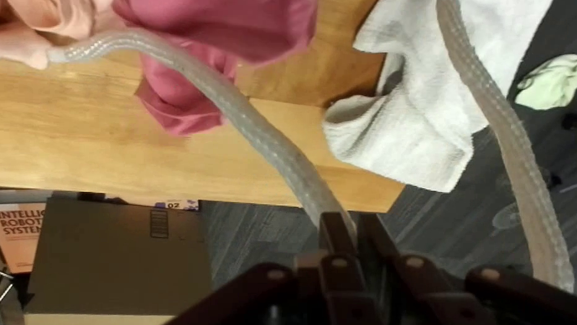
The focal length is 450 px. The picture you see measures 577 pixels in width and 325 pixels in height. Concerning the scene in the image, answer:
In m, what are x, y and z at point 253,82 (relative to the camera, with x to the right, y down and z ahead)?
(-0.033, -0.075, 0.429)

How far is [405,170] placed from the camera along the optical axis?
1.556ft

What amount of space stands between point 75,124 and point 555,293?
413 mm

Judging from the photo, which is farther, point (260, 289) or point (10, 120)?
point (10, 120)

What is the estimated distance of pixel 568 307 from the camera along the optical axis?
0.108 m

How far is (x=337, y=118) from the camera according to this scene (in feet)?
1.463

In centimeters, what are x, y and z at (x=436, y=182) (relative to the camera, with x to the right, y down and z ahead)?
(15.3, 2.1, 48.0)

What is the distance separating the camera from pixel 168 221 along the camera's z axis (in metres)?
1.028

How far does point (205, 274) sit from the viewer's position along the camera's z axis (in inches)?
37.97

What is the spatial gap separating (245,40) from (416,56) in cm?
14.5

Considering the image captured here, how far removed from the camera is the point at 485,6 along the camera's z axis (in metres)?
0.393

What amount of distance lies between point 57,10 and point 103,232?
0.692 m

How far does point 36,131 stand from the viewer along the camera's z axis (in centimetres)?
41.9

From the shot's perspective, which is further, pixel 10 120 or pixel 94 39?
pixel 10 120

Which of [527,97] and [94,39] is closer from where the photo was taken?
[94,39]

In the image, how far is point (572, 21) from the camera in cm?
164.7

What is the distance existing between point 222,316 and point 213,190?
0.427m
